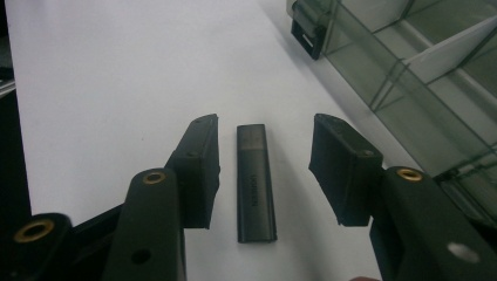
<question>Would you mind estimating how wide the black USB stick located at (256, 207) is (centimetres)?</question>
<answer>1.6 cm</answer>
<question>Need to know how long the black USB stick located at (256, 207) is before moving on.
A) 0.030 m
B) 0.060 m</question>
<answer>B</answer>
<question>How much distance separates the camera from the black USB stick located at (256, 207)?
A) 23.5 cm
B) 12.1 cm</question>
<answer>B</answer>
